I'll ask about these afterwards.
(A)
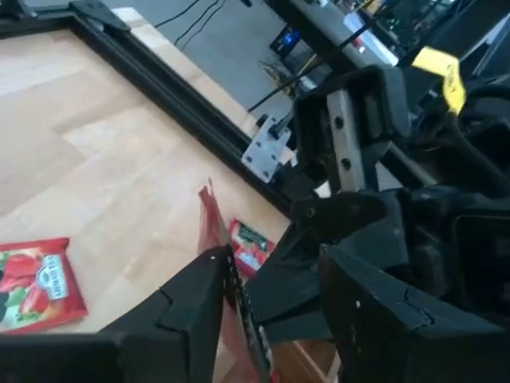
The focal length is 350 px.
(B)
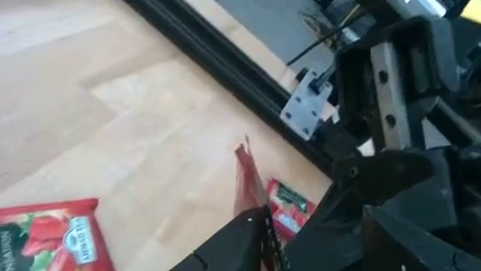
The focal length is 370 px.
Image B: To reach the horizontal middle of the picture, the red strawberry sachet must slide right.
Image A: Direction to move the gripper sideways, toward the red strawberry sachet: left.
